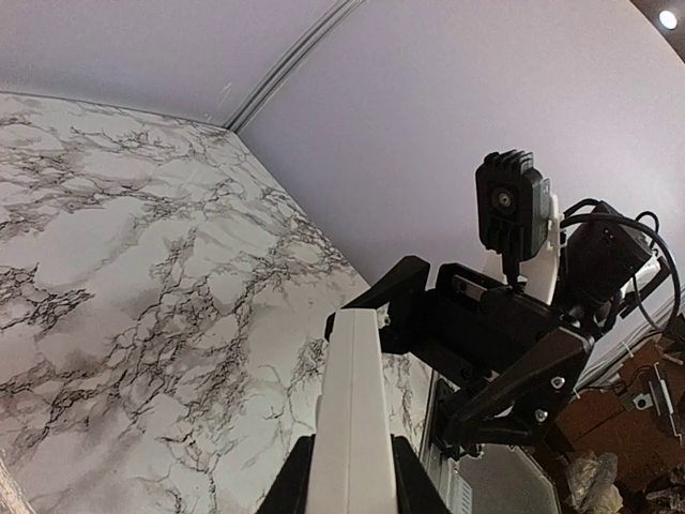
Checking the spot at (212, 288) against the spot at (453, 254), the one with less depth is the spot at (212, 288).
From where the picture was taken, the spot at (60, 423) is about 0.169 m away.
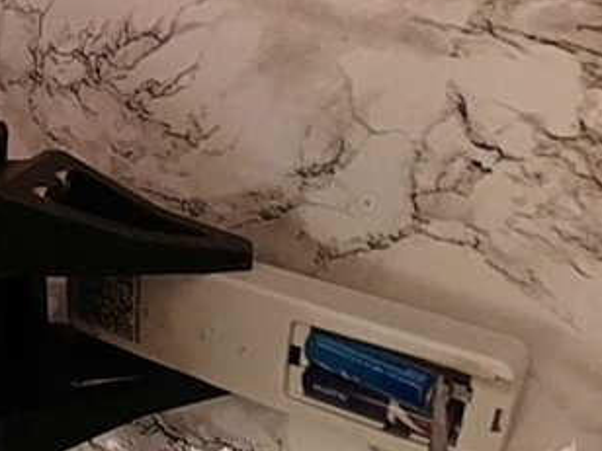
Checking the spot at (126, 122) against the spot at (14, 176), the one with less depth is the spot at (14, 176).
From where the picture was taken, the spot at (305, 360) is about 0.180 m away.
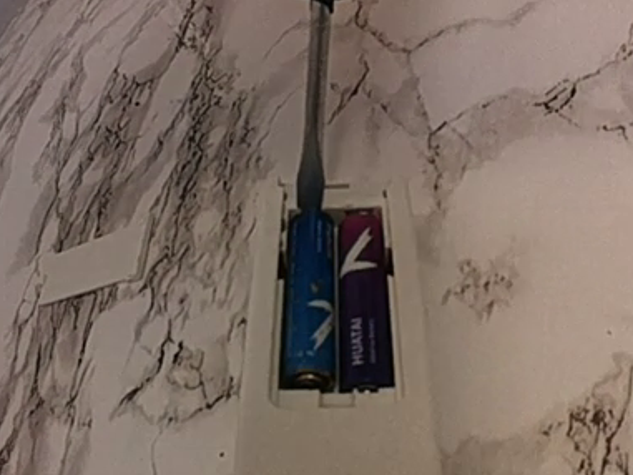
Checking the spot at (42, 258) against the spot at (42, 133), the one with less depth is the spot at (42, 258).
From where the picture was taken, the spot at (296, 426) is about 0.092 m away.
